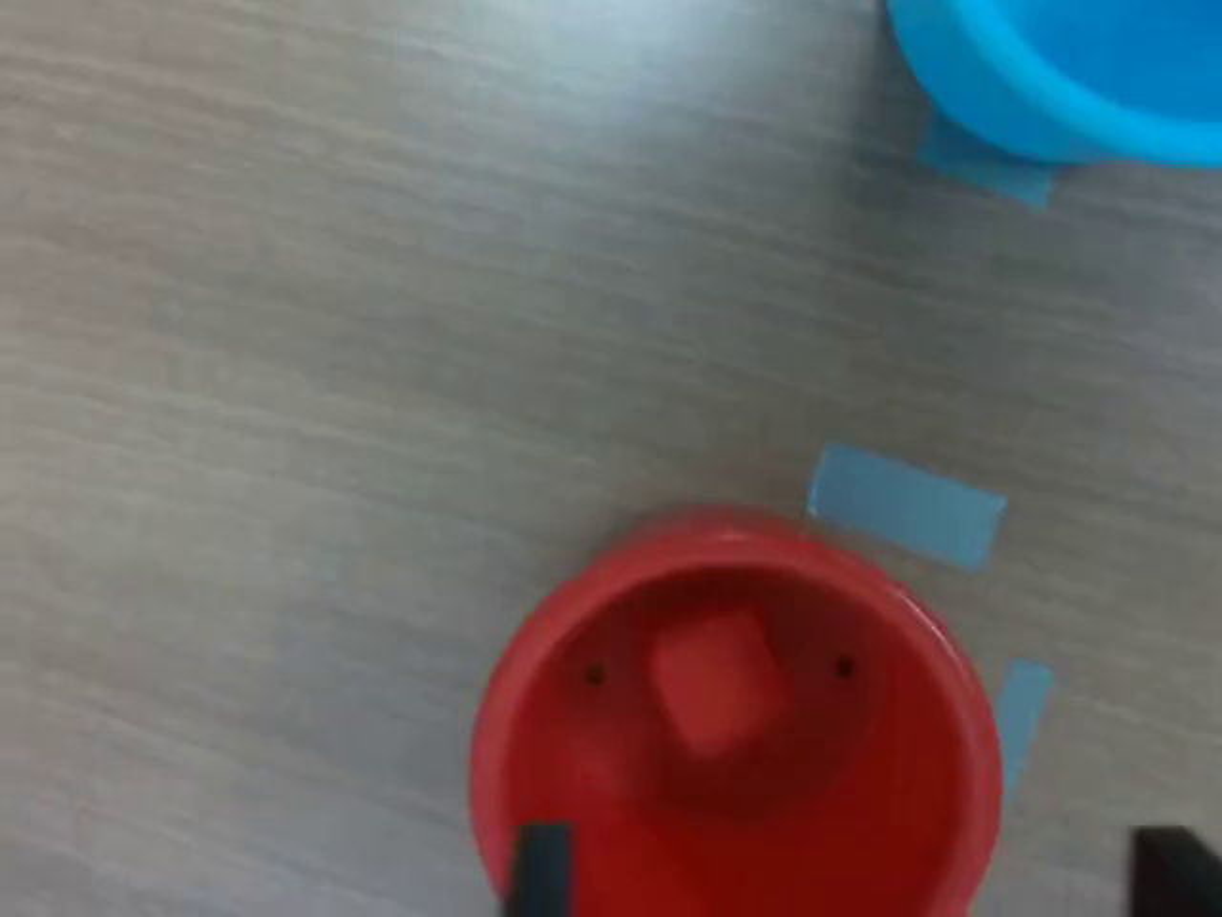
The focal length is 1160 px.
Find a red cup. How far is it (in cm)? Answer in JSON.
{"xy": [573, 765], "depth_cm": 27.0}
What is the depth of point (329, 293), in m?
0.276
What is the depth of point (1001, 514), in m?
0.274
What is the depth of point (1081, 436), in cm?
27.0
